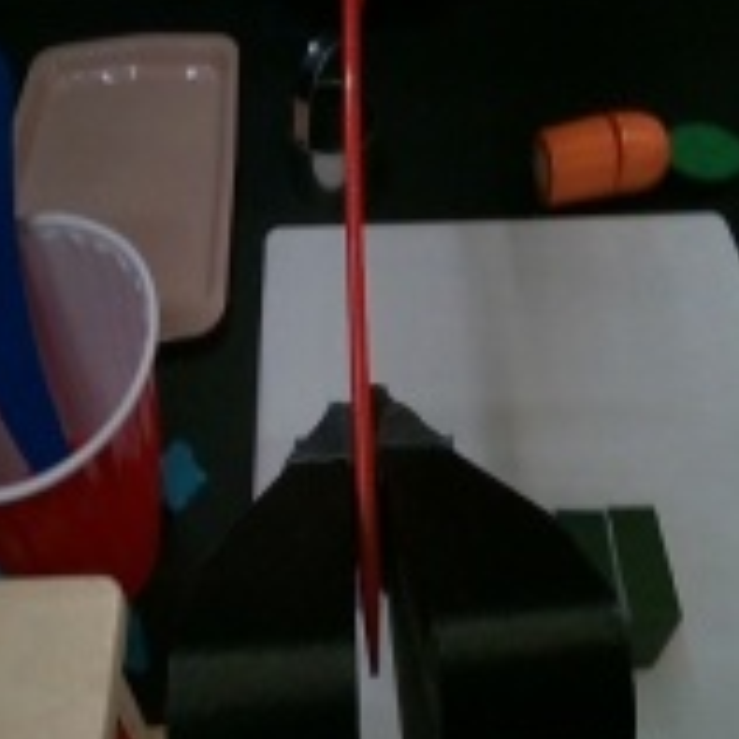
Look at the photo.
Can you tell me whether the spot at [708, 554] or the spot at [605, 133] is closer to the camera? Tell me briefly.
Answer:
The spot at [708, 554], by the look of it.
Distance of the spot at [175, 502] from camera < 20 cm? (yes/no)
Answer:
no
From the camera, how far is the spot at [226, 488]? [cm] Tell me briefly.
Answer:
It's 34 cm away.
